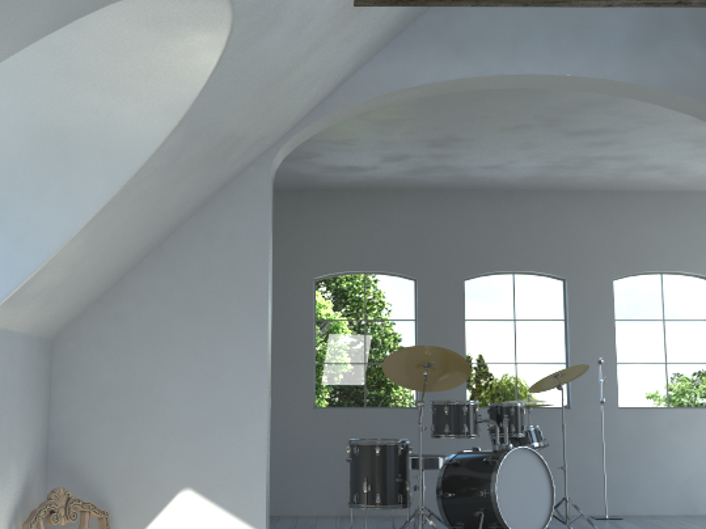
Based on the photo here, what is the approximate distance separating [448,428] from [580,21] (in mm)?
3538

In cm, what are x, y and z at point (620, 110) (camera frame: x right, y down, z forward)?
(181, -104, 782)

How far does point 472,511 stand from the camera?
8.31 meters

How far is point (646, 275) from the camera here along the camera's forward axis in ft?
35.8

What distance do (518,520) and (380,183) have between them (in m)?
3.52

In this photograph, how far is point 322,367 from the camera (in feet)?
35.4

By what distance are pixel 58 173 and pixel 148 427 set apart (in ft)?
5.39

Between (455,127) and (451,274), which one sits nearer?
(455,127)

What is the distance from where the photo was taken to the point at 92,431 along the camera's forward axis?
216 inches

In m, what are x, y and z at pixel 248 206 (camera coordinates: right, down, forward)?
(-0.51, -0.28, 5.62)

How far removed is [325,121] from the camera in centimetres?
577

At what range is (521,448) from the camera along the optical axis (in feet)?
27.5

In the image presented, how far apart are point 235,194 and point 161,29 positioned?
193cm

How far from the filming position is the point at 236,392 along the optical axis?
18.1 feet

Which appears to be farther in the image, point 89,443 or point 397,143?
point 397,143

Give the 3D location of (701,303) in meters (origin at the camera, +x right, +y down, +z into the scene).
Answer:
(3.24, 0.35, 10.90)

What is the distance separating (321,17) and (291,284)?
6457 mm

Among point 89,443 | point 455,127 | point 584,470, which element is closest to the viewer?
point 89,443

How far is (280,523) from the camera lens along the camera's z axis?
32.5 feet

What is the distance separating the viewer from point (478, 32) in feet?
18.8

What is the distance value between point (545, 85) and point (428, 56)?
0.65 metres

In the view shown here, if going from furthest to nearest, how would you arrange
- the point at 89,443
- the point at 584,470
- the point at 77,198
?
the point at 584,470, the point at 89,443, the point at 77,198
